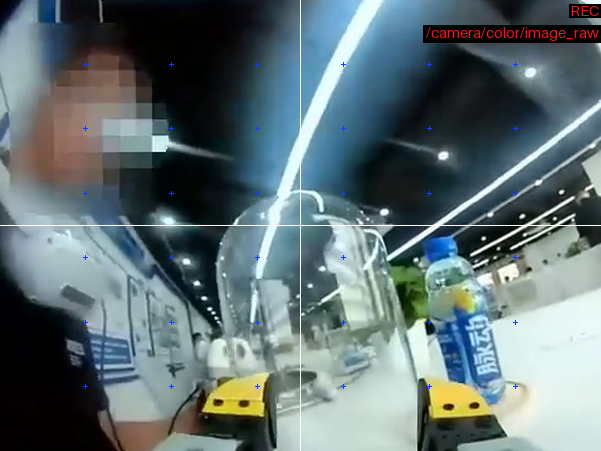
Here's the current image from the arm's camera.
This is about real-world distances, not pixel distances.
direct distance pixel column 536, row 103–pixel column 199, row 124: 3.89 m
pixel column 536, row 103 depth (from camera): 2.07 m
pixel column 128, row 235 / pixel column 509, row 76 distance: 4.79 m
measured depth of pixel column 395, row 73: 2.12 m
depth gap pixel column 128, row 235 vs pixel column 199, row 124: 0.48 m
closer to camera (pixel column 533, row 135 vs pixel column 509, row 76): pixel column 509, row 76
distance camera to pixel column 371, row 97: 2.37 m
